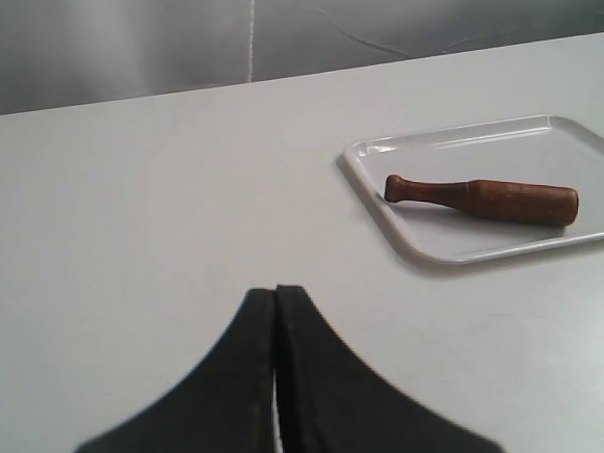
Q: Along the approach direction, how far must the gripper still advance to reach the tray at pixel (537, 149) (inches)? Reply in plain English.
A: To be level with the tray at pixel (537, 149), the gripper must still advance 14.5 in.
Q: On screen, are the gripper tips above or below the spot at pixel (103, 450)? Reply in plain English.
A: In the frame, the gripper tips are above the spot at pixel (103, 450).
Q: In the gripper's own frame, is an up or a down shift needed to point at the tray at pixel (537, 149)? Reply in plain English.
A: For pointing at the tray at pixel (537, 149), the required vertical shift in the gripper's own frame is down.
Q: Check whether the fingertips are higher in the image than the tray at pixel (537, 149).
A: No.
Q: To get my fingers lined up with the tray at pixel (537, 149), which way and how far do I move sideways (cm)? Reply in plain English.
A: The side-to-side move that centers the gripper on the tray at pixel (537, 149) is 24.8 cm right.
